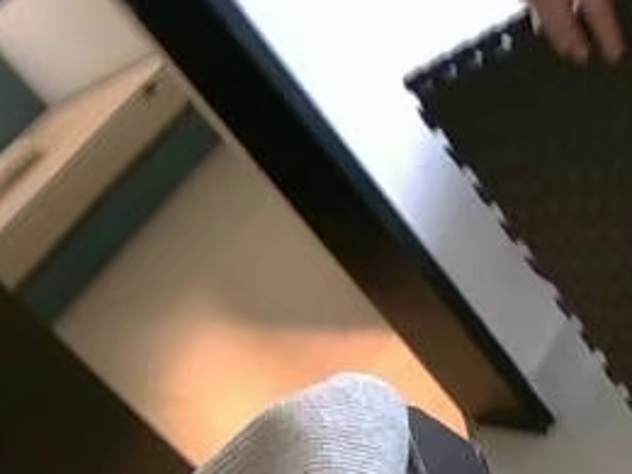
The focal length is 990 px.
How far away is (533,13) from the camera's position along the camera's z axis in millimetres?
768

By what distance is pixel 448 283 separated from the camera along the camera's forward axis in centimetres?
132.7

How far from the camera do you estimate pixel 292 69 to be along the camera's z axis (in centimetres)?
119.5

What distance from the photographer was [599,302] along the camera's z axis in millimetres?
1002

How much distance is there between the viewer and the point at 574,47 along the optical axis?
772mm

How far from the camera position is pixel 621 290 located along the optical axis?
0.964 m

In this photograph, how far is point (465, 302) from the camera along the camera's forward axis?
4.400 feet

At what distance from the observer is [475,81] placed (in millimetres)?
895
